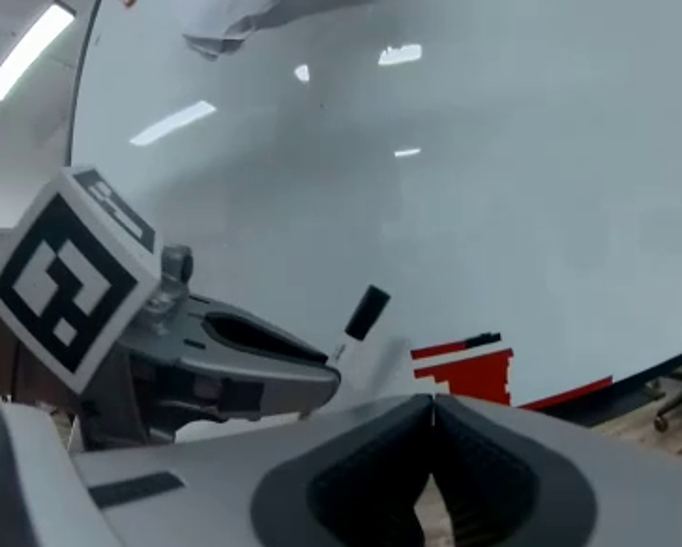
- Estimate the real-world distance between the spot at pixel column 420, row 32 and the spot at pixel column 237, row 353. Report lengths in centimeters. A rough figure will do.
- roughly 34 centimeters
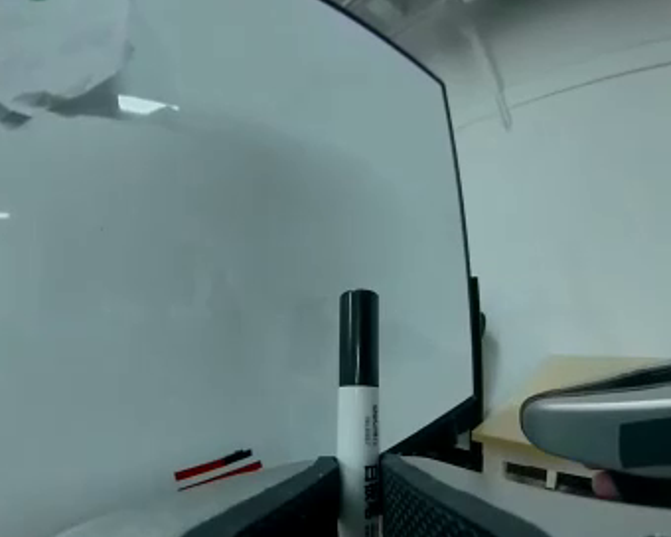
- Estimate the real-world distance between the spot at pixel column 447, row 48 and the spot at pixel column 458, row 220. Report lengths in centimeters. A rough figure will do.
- roughly 176 centimeters
